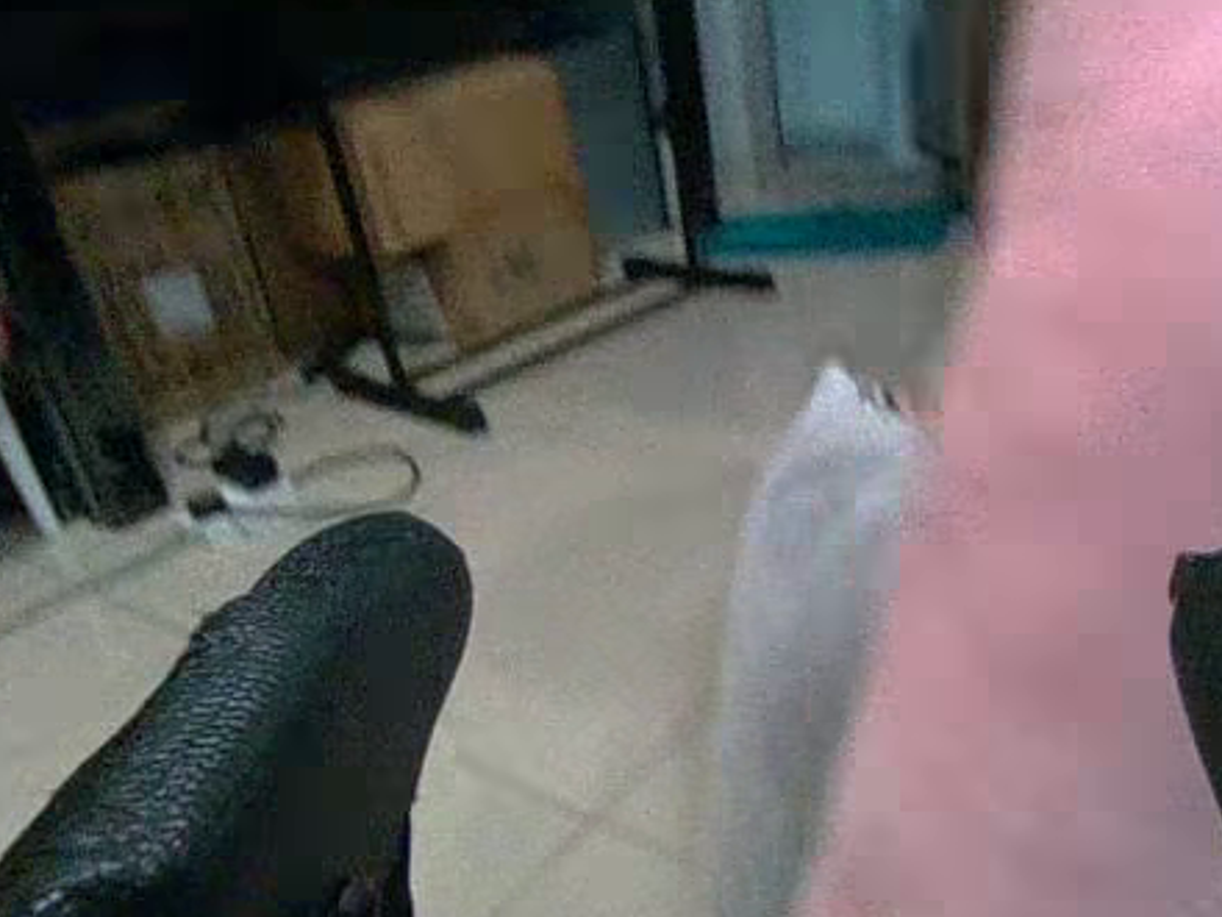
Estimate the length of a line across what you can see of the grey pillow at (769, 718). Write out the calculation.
Actual span ~ 32.6 cm
Opposite edges: (716, 902), (869, 379)
Span in pixels = sqrt((869 - 716)**2 + (902 - 379)**2) = 545 px
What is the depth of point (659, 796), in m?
0.929
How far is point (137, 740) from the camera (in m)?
0.064
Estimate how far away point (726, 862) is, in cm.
66.4
